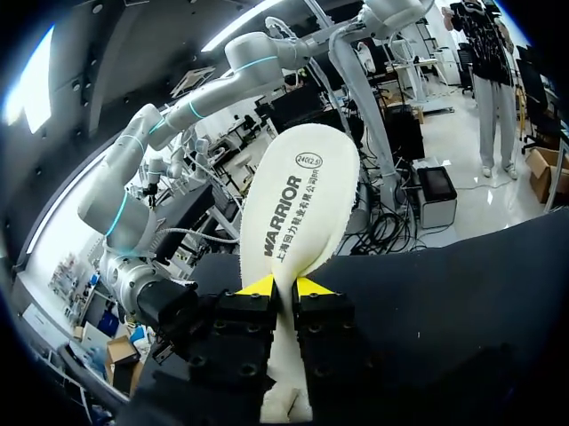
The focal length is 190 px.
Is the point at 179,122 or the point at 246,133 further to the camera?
the point at 246,133

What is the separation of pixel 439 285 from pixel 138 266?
45.7 cm

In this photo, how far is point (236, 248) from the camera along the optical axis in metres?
1.809

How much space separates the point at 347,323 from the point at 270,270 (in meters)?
0.058

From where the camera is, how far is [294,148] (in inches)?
4.59

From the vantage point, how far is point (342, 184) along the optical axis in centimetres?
10.8

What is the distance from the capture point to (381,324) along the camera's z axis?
0.209 meters

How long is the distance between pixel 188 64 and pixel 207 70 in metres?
0.551

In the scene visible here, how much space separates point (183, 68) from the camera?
319.0cm

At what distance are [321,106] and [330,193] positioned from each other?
1.423 metres

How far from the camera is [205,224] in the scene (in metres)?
2.008

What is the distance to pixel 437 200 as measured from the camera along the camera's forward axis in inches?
28.79

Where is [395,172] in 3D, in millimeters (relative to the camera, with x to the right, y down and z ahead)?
(627, -208, 939)

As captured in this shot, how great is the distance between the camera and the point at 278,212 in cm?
11.3

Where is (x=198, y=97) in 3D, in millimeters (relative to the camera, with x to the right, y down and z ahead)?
(-222, -284, 378)

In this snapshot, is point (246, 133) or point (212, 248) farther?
point (246, 133)

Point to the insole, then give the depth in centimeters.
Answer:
(298, 204), 11.1 centimeters

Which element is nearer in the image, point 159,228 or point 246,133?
point 159,228
